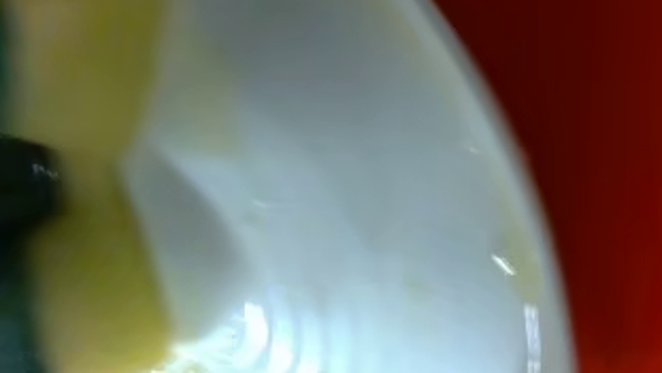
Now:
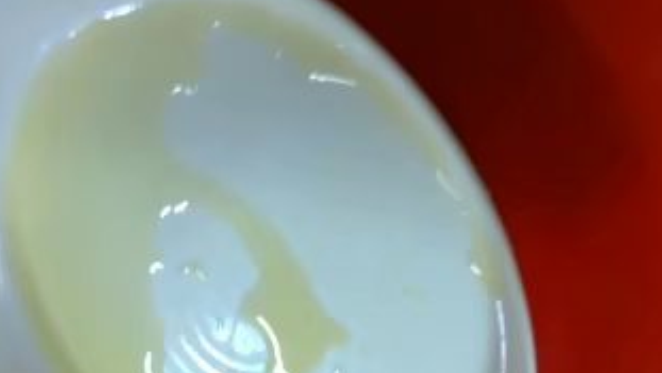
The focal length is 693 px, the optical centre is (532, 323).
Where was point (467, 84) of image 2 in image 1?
out of view
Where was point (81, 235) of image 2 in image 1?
hidden
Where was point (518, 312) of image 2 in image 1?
[554, 326]
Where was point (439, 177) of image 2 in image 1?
[450, 134]
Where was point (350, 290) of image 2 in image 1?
[333, 283]
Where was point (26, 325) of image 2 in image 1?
out of view
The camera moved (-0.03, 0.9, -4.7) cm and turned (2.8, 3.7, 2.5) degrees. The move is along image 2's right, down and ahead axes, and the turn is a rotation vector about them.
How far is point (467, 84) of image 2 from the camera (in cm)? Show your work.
Match in image 1: out of view, so can't triangulate
Depth by eye ≈ 15.5 cm
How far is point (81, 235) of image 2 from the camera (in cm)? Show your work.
Match in image 1: hidden, so can't triangulate
Depth by eye ≈ 20.0 cm
